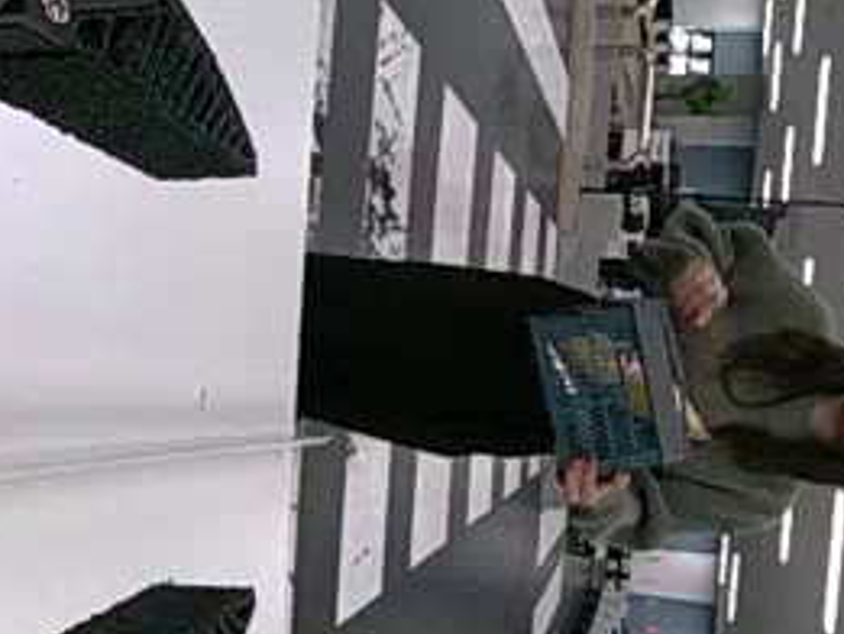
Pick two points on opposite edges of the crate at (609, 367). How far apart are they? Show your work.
Real span: about 16.0 cm
Edge pixels: (549, 402), (679, 375)
Span in the image = sqrt((679 - 549)^2 + (402 - 375)^2) = 133 px
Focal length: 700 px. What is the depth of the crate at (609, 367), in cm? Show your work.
Distance from the camera = focal length * real span / span in the image = 700 * 16.0 / 133 = 84.2 cm
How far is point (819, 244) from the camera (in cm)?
782.1
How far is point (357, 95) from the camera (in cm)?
235.0
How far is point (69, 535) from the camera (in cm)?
42.0
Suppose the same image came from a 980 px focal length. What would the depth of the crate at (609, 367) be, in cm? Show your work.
Distance from the camera = focal length * real span / span in the image = 980 * 16.0 / 133 = 117.9 cm
